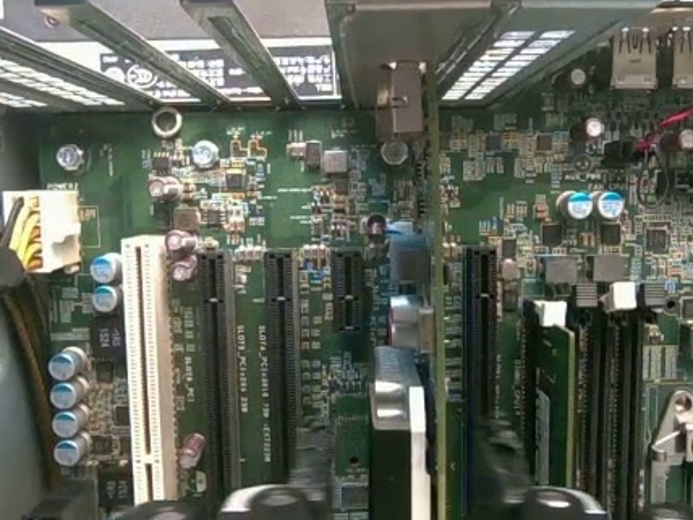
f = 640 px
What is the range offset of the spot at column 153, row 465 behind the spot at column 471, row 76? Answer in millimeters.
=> 49 mm, approximately.
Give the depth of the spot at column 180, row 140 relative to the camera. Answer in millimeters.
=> 198 mm from the camera.
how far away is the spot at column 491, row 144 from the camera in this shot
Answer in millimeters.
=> Somewhere near 196 mm.
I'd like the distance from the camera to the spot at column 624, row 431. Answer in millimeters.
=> I'd say 200 mm.
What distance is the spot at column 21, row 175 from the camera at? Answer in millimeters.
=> 200 mm or so.
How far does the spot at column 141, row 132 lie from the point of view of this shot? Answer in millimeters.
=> It's 198 mm away.
